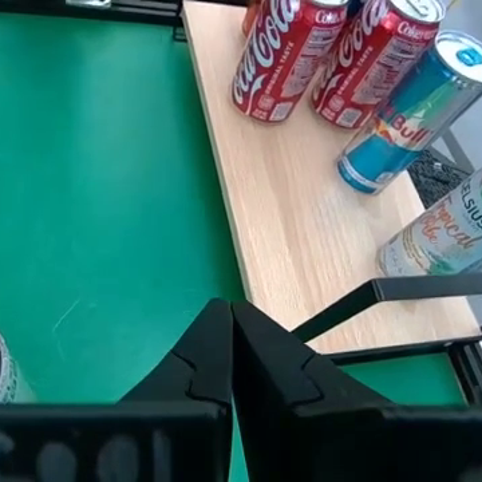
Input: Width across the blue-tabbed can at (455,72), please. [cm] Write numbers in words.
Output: Five centimetres.
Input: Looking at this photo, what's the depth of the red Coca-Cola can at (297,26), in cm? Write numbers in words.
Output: Thirty-three centimetres.
